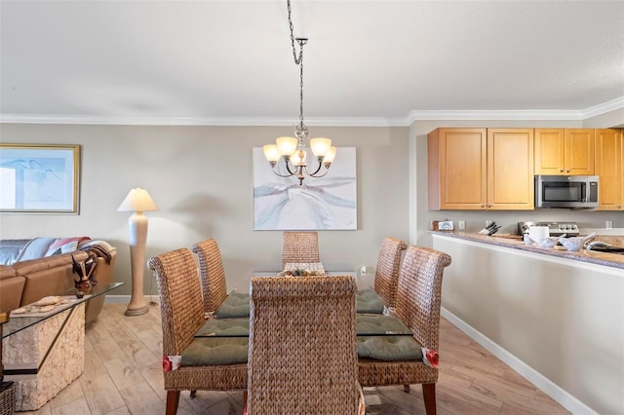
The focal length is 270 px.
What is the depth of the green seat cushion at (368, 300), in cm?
193.8
